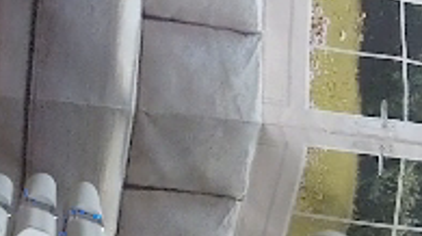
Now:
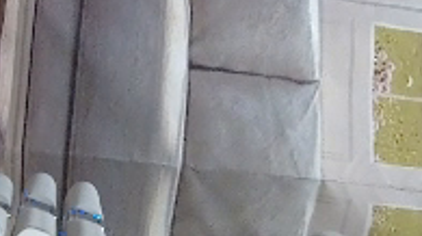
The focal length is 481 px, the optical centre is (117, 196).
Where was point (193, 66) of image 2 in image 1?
[146, 16]
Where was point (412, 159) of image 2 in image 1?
[343, 105]
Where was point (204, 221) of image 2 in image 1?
[156, 163]
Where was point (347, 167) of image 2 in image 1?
[284, 112]
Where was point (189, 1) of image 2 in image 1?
out of view
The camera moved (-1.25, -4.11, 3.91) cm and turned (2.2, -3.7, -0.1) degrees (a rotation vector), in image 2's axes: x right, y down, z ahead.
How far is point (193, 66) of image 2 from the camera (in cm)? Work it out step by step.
In image 1: (146, 16)
Lens distortion: small, but non-square pixels can throw off triangulation
Depth: about 51.2 cm
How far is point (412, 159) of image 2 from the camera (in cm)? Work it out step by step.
In image 1: (343, 105)
Lens distortion: small, but non-square pixels can throw off triangulation
Depth: about 52.2 cm
